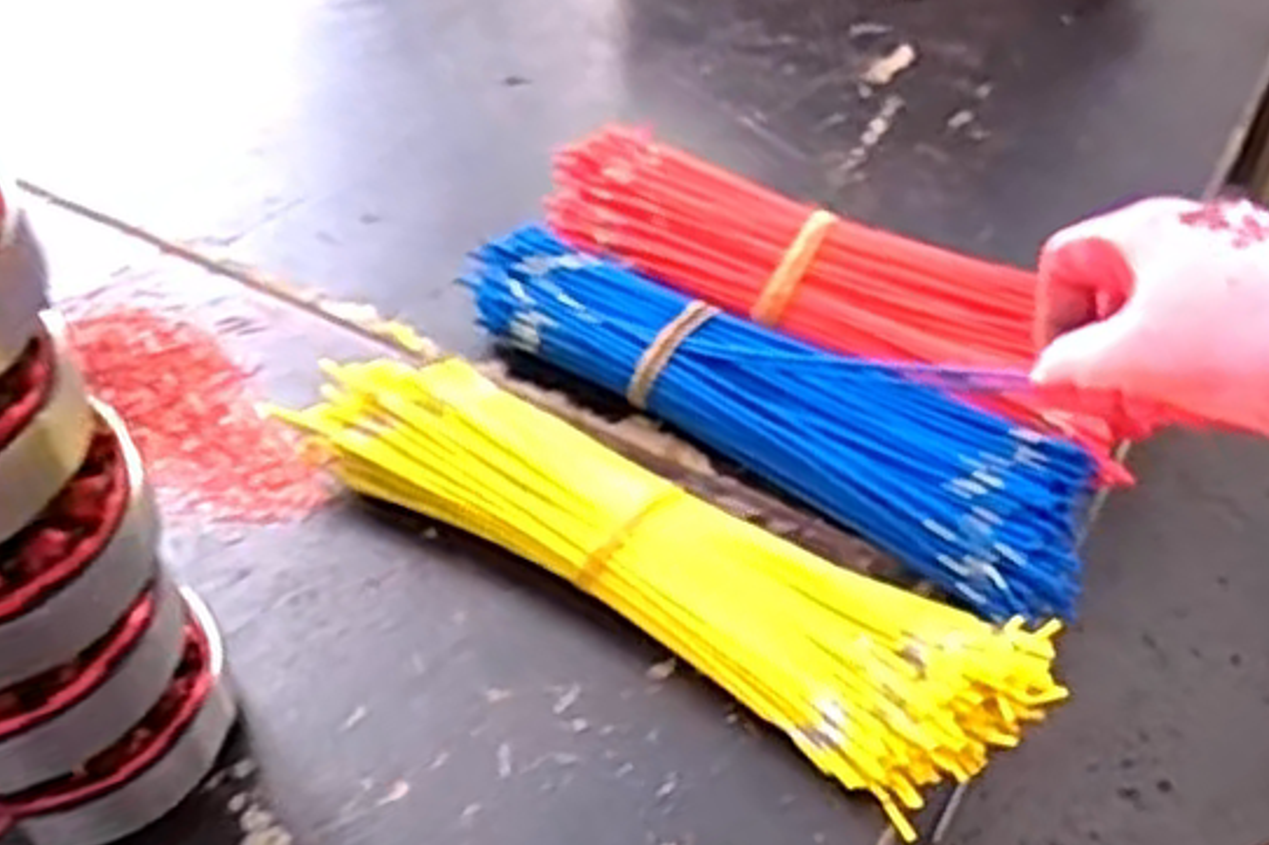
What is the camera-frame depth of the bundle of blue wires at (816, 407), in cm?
53.9
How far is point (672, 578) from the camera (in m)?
0.470
